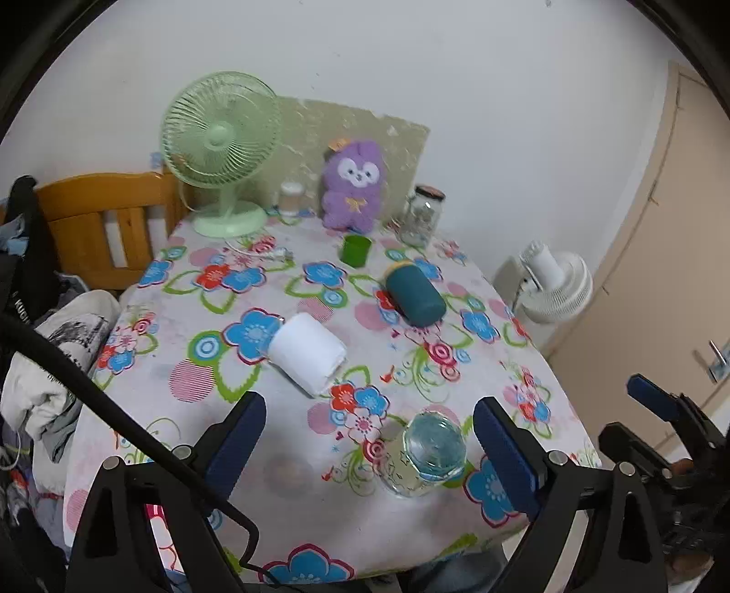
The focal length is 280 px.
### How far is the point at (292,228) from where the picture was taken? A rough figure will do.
around 578 mm

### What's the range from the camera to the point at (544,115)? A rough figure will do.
around 553 mm

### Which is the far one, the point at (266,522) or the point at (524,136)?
the point at (524,136)

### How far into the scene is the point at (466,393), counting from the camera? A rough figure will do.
around 349 mm

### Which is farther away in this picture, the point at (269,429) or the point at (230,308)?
the point at (230,308)

